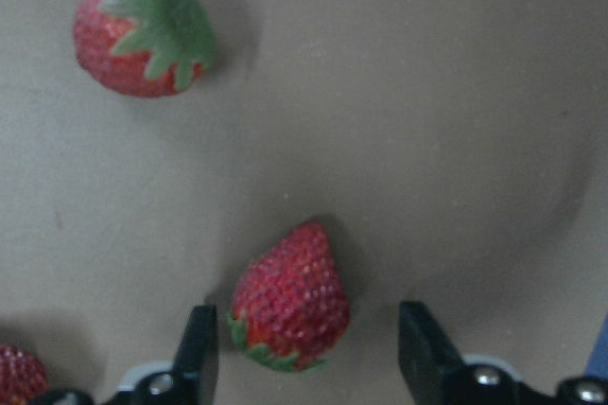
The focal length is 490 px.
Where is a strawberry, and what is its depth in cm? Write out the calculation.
Location: (142, 31)
Edges: (76, 57), (201, 7)
Span in the image = √((201 - 76)² + (57 - 7)²) = 135 px
Actual span ≈ 3.1 cm
Depth = focal length × actual span / span in the image = 490 × 3.1 / 135 = 11.3 cm
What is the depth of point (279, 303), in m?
0.13
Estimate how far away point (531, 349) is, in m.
0.15
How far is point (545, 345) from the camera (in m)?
0.15
